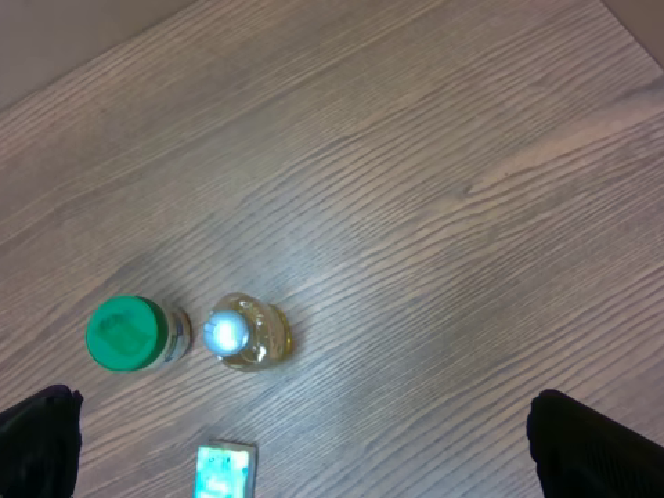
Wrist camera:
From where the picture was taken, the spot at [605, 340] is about 44.1 centimeters away.
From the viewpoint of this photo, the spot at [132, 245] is 48.3 centimeters away.
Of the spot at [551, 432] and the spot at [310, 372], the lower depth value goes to the spot at [551, 432].
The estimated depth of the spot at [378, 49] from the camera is 51.7 centimeters.
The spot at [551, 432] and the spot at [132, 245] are 47.4 centimeters apart.
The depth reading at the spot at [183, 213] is 48.7 centimeters.
